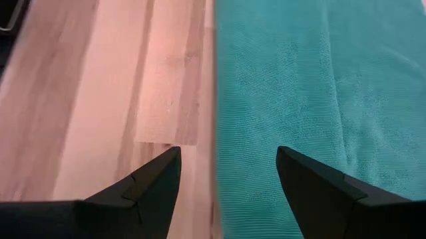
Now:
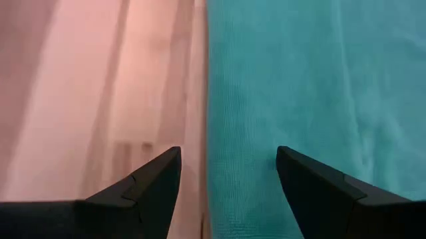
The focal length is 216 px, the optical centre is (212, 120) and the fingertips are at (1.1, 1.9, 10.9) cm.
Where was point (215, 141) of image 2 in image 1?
[223, 142]
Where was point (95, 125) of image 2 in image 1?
[125, 129]
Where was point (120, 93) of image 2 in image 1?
[144, 103]
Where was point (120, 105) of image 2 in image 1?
[145, 113]
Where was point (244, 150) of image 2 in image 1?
[248, 150]
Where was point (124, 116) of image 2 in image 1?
[148, 121]
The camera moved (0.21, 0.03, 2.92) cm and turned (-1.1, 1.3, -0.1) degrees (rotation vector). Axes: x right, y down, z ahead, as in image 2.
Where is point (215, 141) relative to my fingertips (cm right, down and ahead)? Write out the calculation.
Same point in image 1: (223, 142)
Lens distortion: small
Without the rotation = (223, 142) rotated by (1.1, -1.3, 0.1) degrees = (218, 138)
Shift in x = 218 - 215 = 3 px, too small to triangulate
Depth by eye ~ 13.4 cm
Right of the camera = (x - centre x) * depth / focal length = (215 - 212) * 13.4 / 216 = 0.2 cm
Down from the camera = (y - centre y) * depth / focal length = (141 - 120) * 13.4 / 216 = 1.3 cm
From the fingertips = (right, down, depth) - fingertips = (0.2, 1.3, 13.4) - (1.1, 1.9, 10.9) = (-0.9, -0.6, 2.5) cm
Between the fingers? no
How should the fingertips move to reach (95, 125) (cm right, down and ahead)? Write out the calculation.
Same point in image 1: (125, 129)
Lens distortion: small
Without the rotation = (125, 129) rotated by (1.1, -1.3, 0.1) degrees = (119, 125)
Shift in x = 119 - 95 = 24 px
Pixels from centre = 119 - 212 = -93 px
Depth = (focal length * move right - pixels from centre * move ahead) / shift = (216 * 0.21 - (-93) * 2.92) / 24 = (45.36 - (-271.56)) / 24 = 316.92 / 24 = 13.2 cm
Right of the camera = (x - centre x) * depth / focal length = (95 - 212) * 13.2 / 216 = -7.1 cm
Down from the camera = (y - centre y) * depth / focal length = (125 - 120) * 13.2 / 216 = 0.3 cm
From the fingertips = (right, down, depth) - fingertips = (-7.1, 0.3, 13.2) - (1.1, 1.9, 10.9) = (-8.2, -1.6, 2.3) cm
Between the fingers? no
